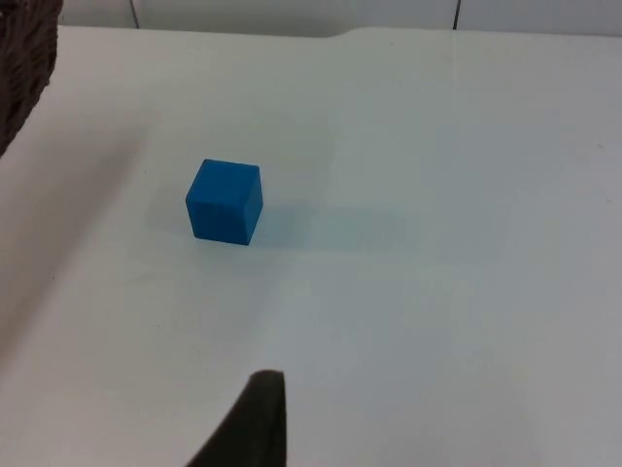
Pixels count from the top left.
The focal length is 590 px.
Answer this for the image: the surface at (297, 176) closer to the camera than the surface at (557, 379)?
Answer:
No.
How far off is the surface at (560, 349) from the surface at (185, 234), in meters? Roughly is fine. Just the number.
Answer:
0.31
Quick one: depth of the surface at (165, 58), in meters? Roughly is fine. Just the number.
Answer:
0.69
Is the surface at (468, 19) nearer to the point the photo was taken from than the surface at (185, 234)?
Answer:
No.
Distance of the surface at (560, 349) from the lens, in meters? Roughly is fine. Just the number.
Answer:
0.43
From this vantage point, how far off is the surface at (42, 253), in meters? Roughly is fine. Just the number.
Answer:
0.50
